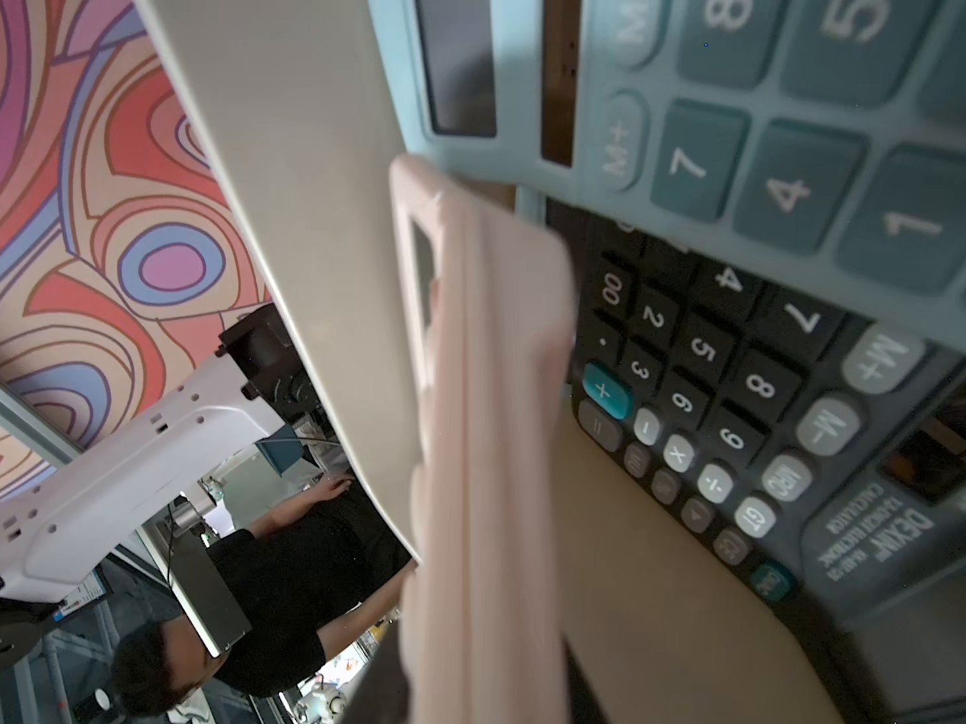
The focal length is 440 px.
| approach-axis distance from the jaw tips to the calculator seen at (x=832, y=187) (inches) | 0.5 |
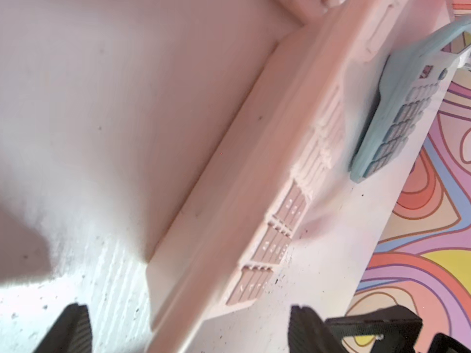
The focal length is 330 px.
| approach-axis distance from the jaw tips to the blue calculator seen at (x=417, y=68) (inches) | 6.6 |
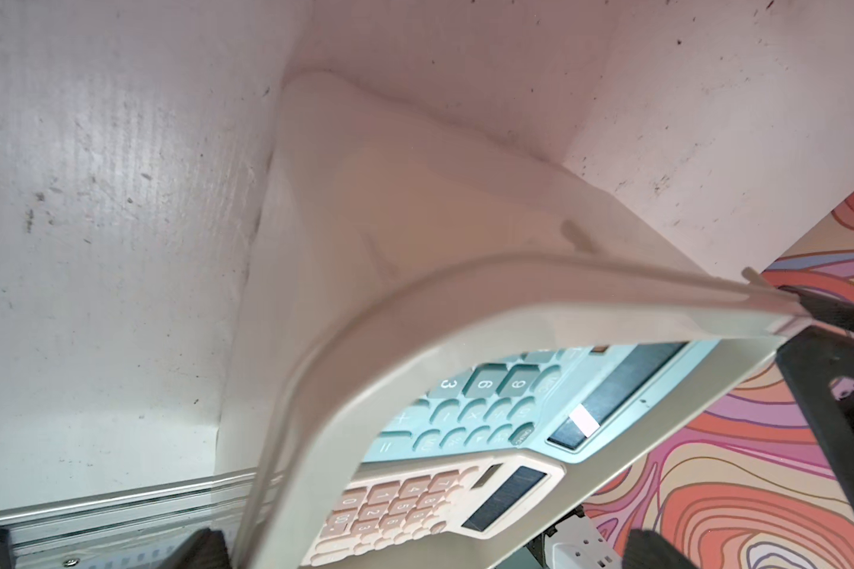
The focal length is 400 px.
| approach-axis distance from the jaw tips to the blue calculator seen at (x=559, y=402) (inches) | 4.0 |
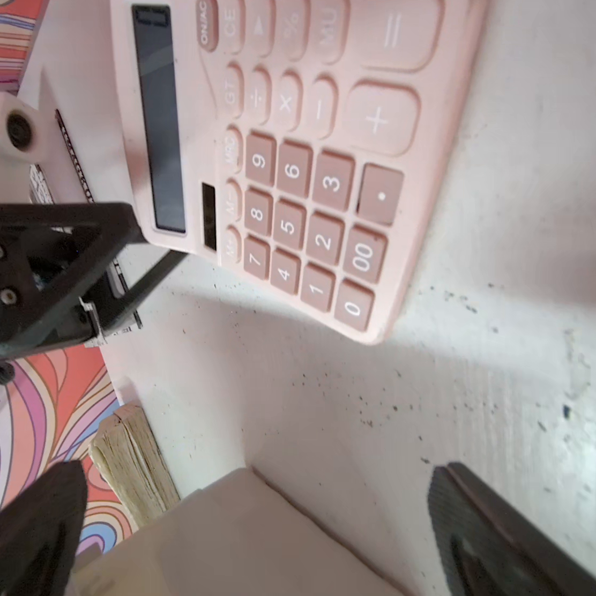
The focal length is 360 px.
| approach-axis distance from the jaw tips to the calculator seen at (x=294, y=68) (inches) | 3.1 |
